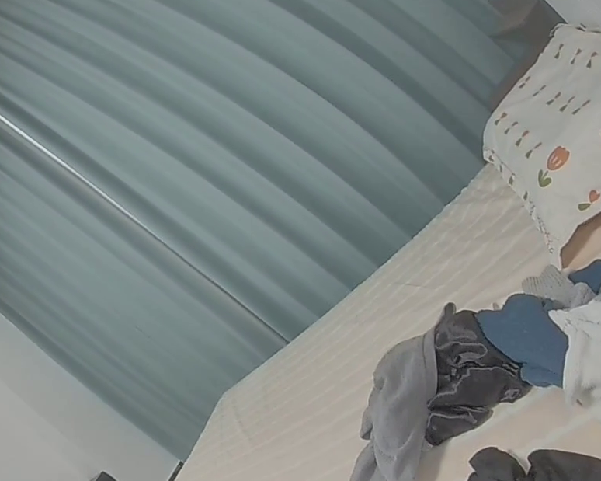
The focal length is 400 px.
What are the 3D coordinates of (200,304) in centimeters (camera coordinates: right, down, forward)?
(-51.8, 33.8, 208.3)

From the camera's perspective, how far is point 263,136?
1.669m

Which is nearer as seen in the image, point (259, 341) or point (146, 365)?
point (259, 341)

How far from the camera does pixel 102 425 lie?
100.30 inches

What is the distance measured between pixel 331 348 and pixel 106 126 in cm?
142.0

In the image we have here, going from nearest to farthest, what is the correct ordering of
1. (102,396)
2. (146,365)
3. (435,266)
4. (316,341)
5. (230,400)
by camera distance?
(435,266) < (316,341) < (230,400) < (146,365) < (102,396)

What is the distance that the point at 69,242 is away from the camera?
82.35 inches

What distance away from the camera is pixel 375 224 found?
5.702 ft

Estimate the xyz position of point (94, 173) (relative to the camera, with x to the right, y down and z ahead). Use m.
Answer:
(-1.014, -0.375, 1.871)

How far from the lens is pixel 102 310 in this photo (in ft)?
7.421

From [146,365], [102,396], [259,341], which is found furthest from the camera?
[102,396]

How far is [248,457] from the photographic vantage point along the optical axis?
1078 mm

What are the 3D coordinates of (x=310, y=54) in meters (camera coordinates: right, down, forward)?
(0.067, -0.688, 1.513)

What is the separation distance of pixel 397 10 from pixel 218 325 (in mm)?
1649

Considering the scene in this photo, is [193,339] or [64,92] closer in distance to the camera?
[64,92]

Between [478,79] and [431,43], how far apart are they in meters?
0.202

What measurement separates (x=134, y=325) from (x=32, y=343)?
1.130 meters

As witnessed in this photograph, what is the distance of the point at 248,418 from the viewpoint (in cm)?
134.8

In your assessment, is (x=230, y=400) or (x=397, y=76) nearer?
(x=397, y=76)

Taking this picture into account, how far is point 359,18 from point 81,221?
1.674 m

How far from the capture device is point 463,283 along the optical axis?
90.0 cm

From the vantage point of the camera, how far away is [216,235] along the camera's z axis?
1901mm

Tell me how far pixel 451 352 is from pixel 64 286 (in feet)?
7.817
